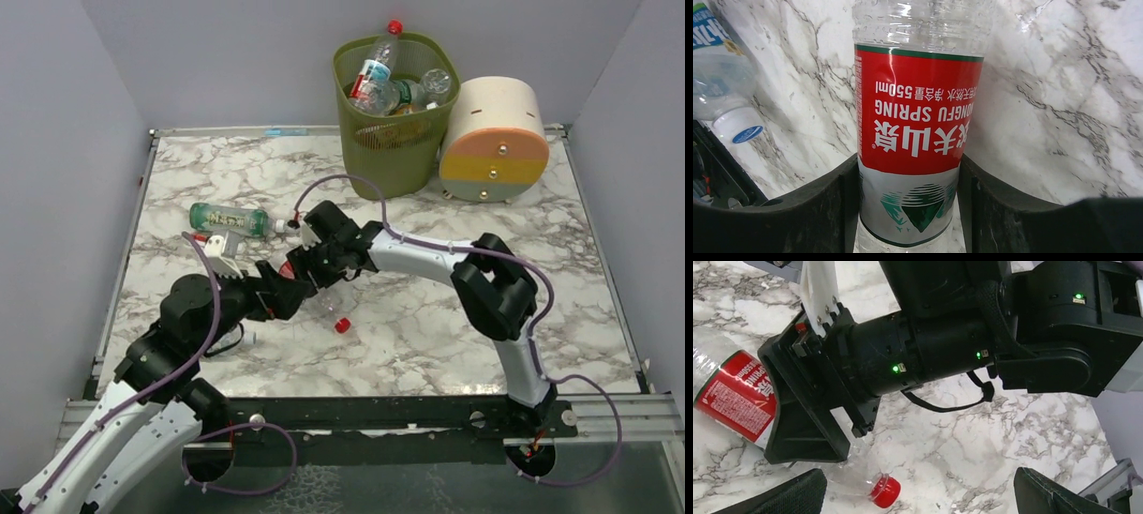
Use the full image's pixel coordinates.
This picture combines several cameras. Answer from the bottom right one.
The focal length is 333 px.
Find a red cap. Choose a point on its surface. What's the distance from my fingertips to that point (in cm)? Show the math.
Where the fingertips would meet: pixel (918, 474), depth ≈ 14.9 cm
Red cap: pixel (885, 490), depth ≈ 33.4 cm
Forward = object depth - fingertip depth = 33.4 - 14.9 = 18.5 cm
Right of the fingertips ≈ -4.2 cm
Down from the fingertips ≈ 3.9 cm
Total distance = √(forward² + right² + down²) = √(18.5² + (-4.2)² + 3.9²) = 19.4 cm
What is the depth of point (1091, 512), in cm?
9.3
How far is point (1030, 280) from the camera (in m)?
0.212
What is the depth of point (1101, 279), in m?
0.199
